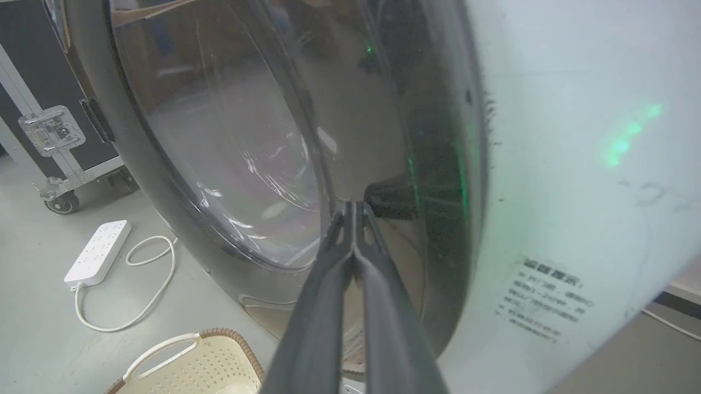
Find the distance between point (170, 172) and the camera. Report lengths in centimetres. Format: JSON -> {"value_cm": 35.7}
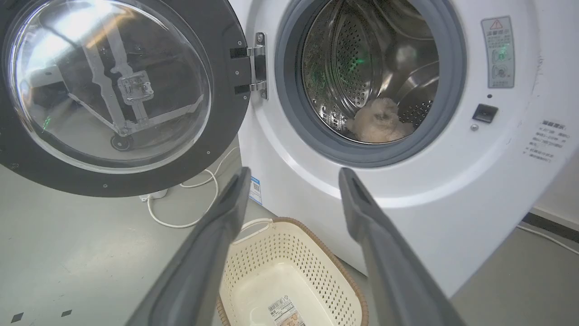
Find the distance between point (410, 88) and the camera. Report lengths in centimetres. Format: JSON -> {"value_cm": 65.3}
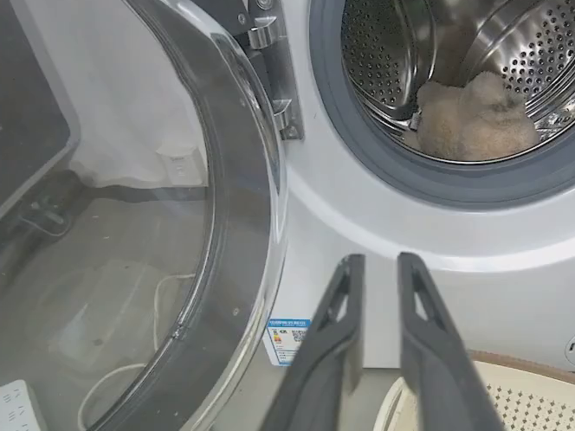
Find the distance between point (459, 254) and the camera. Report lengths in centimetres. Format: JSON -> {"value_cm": 48.8}
